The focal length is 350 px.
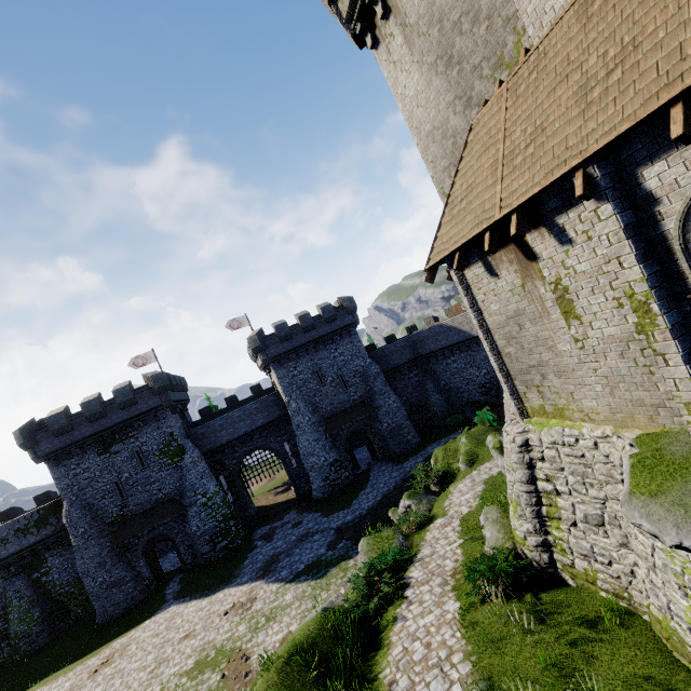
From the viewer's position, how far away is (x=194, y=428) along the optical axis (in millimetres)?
37594

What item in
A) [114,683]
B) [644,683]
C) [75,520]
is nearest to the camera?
[644,683]

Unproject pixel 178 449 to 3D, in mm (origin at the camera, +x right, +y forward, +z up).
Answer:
(-15065, 31203, -9410)

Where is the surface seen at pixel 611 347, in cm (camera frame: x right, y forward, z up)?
(580, 754, -4)

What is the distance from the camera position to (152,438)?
101 ft

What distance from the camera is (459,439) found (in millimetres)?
25234

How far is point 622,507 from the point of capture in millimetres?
6137

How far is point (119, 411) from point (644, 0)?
36.3 m

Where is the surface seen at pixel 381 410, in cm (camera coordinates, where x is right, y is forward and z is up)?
(377, 3597, -680)

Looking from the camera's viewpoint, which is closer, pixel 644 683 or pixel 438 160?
pixel 644 683

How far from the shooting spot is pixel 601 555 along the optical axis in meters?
8.90

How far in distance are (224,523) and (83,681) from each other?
12.1 meters

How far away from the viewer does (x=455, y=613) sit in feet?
34.6

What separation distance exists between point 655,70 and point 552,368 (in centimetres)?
628

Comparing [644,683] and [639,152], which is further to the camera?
[644,683]

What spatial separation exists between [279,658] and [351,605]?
125 inches

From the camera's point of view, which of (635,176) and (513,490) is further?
(513,490)

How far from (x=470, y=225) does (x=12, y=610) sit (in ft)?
143

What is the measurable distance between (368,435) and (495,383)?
46.1ft

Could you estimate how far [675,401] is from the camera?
21.1 feet

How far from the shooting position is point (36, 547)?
3003cm

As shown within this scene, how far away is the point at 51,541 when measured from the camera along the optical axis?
3009 centimetres

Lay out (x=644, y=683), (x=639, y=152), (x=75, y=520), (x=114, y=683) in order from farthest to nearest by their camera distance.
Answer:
(x=75, y=520) → (x=114, y=683) → (x=644, y=683) → (x=639, y=152)
